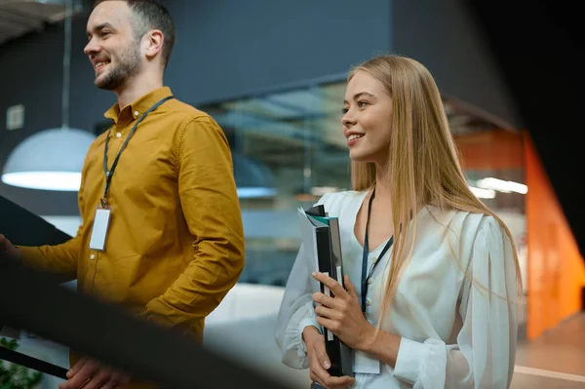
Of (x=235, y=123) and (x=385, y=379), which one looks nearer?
(x=385, y=379)

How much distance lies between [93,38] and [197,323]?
0.74 meters

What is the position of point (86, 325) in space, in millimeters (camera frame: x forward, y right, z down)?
(272, -105, 67)

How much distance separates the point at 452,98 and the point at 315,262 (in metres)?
4.04

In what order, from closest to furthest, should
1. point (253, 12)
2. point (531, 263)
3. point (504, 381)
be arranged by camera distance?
1. point (504, 381)
2. point (253, 12)
3. point (531, 263)

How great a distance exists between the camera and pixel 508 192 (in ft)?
18.8

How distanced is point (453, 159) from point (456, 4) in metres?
4.29

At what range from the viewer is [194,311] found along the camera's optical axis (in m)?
1.16

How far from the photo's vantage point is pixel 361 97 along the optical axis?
1179 mm

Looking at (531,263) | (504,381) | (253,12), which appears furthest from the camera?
(531,263)

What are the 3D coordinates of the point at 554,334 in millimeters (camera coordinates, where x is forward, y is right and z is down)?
(6219, 3057, 1639)

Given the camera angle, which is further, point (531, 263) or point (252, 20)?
point (531, 263)

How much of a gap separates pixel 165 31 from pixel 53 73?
3.79 m

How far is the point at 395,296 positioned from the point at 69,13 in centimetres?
384

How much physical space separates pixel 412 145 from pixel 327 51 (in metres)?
3.33

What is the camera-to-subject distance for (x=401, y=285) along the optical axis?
3.52ft

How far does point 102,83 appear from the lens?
4.26 feet

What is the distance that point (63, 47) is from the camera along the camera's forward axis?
4.32m

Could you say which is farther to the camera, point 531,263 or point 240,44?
point 531,263

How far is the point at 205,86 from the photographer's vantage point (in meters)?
5.02

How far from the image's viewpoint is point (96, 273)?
1.23 meters

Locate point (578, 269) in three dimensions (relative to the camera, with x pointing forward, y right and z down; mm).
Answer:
(7754, 4166, 1093)

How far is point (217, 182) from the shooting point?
1.21 meters
